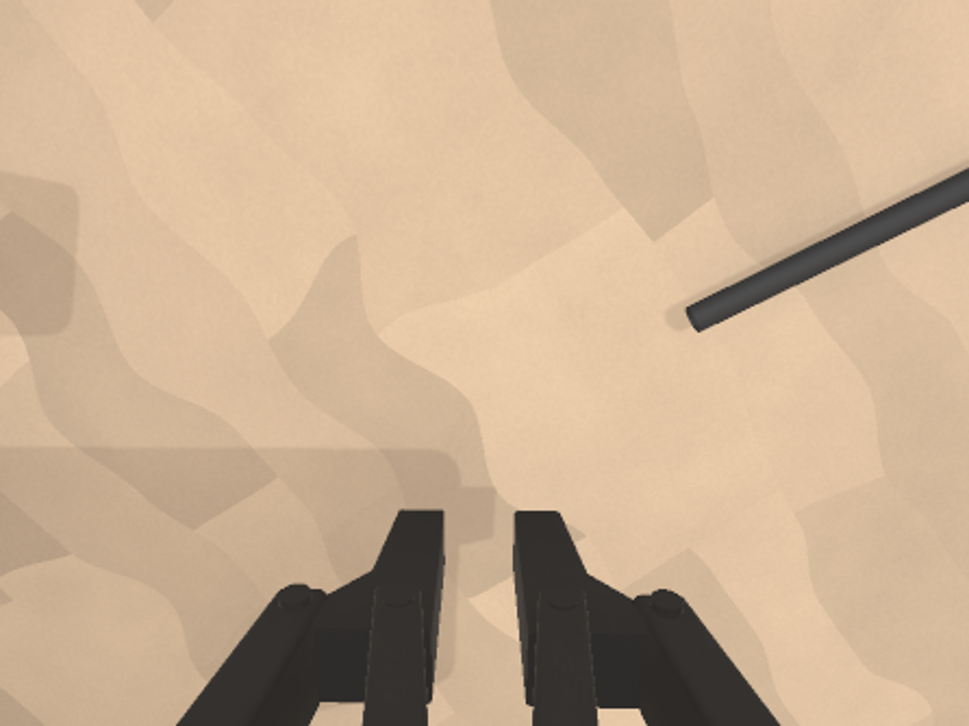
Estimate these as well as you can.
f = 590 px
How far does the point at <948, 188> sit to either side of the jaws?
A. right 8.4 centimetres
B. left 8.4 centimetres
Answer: A.
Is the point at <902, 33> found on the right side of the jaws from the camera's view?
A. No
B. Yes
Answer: B.
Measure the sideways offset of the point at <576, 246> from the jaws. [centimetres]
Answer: Right 1.9 centimetres.
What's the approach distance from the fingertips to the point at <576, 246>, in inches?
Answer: 0.5 inches.
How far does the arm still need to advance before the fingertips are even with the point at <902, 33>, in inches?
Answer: 0.5 inches.
